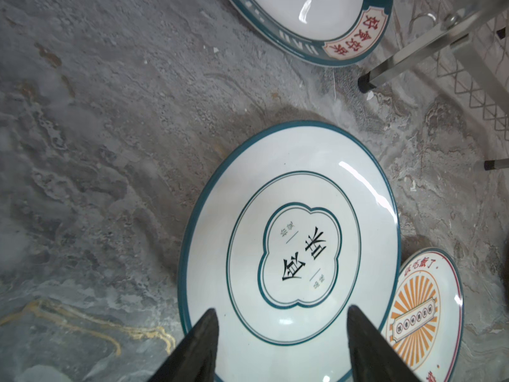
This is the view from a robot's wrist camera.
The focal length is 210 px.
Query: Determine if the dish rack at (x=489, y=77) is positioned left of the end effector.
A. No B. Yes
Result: A. No
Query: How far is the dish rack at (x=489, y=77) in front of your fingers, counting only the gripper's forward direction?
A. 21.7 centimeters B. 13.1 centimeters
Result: B. 13.1 centimeters
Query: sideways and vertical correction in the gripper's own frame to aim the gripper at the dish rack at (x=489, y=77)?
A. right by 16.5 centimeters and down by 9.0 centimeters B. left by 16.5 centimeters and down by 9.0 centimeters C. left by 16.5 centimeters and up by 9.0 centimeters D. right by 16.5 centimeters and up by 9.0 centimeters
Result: D. right by 16.5 centimeters and up by 9.0 centimeters
